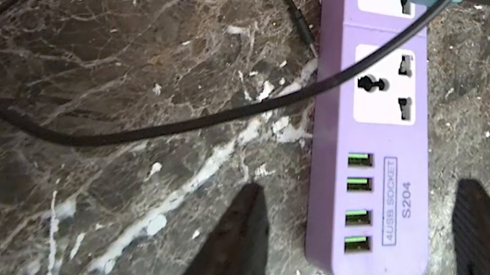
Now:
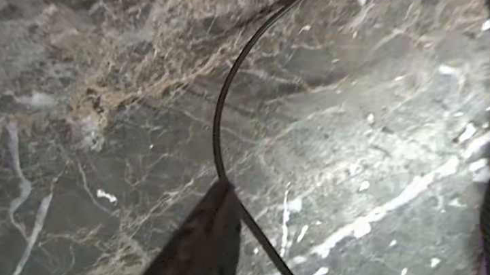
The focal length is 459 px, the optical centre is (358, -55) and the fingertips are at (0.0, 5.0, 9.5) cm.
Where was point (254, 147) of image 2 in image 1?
[10, 142]
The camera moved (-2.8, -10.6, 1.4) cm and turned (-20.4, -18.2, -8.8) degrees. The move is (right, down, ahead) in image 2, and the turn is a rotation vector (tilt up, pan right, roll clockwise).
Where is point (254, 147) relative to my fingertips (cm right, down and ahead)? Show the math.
In image 1: (10, 142)
Lens distortion: small
Without the rotation = (10, 142) rotated by (20.4, 18.2, 8.8) degrees = (204, -82)
Disparity in y = -82 - 147 = -229 px
Pixels from centre = -82 - (-55) = -27 px
Depth = (focal length * move down - pixels from centre * move ahead) / disparity = (459 * (-10.6) - (-27) * 1.4) / (-229) = (-4865.4 - (-37.8)) / (-229) = -4827.6 / (-229) = 21.1 cm
Right of the camera: about -4.8 cm
Down from the camera: about 8.8 cm
From the fingertips = (right, down, depth) - fingertips = (-4.8, 8.8, 21.1) - (0.0, 5.0, 9.5) = (-4.8, 3.8, 11.6) cm
Between the fingers? no
